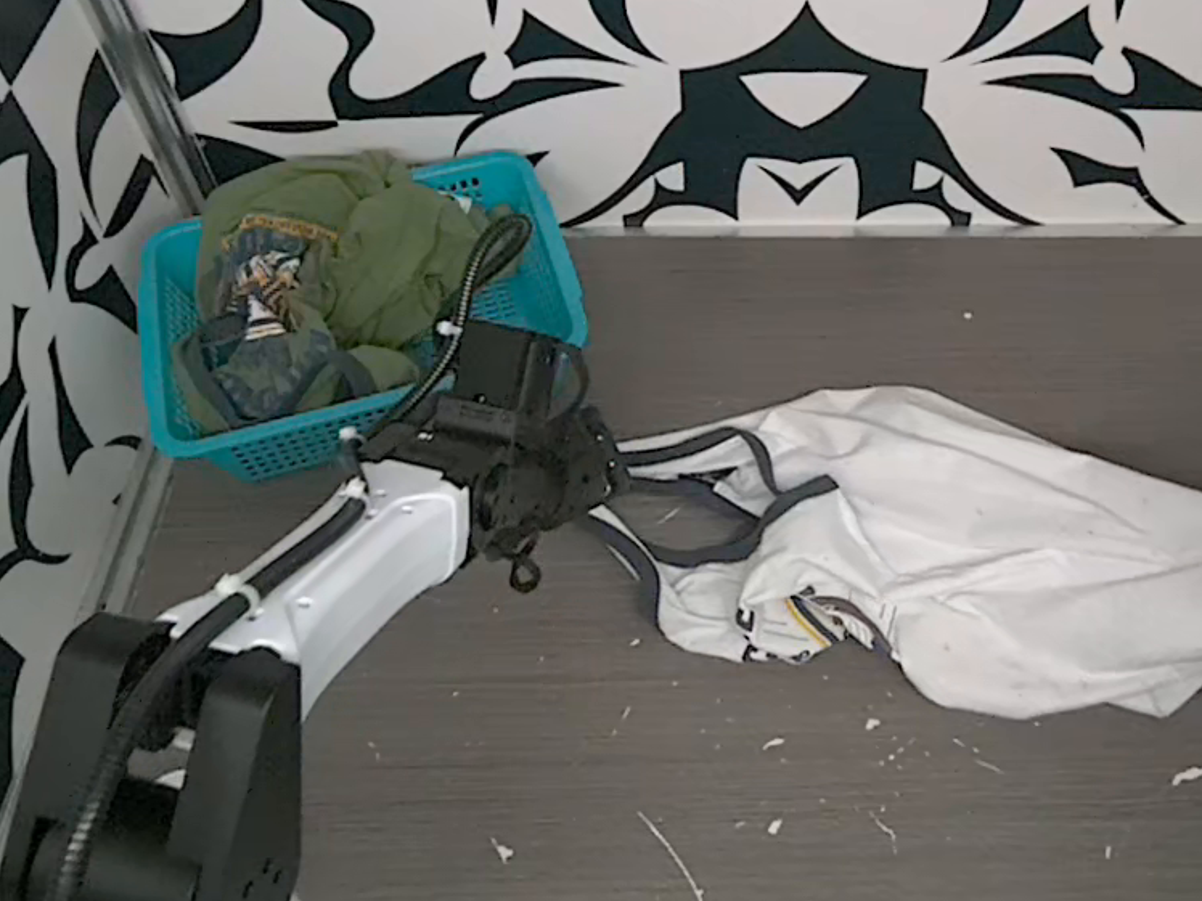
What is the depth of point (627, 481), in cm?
85.2
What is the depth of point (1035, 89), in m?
1.17
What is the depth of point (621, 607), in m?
0.95
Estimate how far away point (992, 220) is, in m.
1.28
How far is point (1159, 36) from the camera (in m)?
1.12
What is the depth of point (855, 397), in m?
1.10
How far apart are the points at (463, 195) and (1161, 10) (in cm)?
66.4
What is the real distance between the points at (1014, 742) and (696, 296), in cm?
55.6
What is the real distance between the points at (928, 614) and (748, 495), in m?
0.18
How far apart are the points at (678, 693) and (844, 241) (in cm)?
53.0
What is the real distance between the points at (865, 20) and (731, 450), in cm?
40.6
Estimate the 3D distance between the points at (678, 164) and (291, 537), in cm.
72.9
